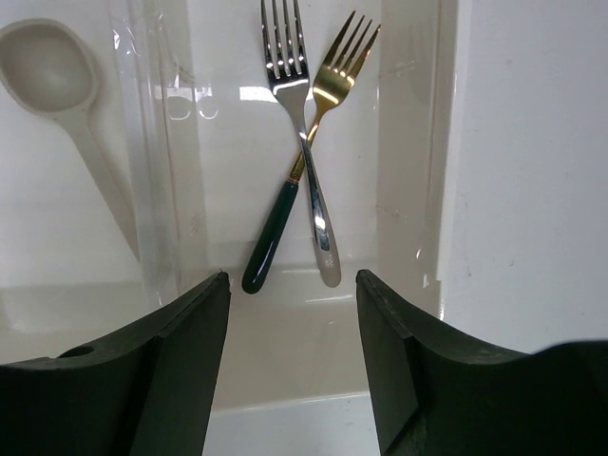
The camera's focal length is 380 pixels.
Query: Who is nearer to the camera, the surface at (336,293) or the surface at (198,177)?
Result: the surface at (198,177)
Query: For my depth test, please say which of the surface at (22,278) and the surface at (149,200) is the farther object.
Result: the surface at (22,278)
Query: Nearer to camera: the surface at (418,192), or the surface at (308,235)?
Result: the surface at (418,192)
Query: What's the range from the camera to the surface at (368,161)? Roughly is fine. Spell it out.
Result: two hundred sixty-one millimetres
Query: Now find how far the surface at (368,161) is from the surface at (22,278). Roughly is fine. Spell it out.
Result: two hundred forty-six millimetres
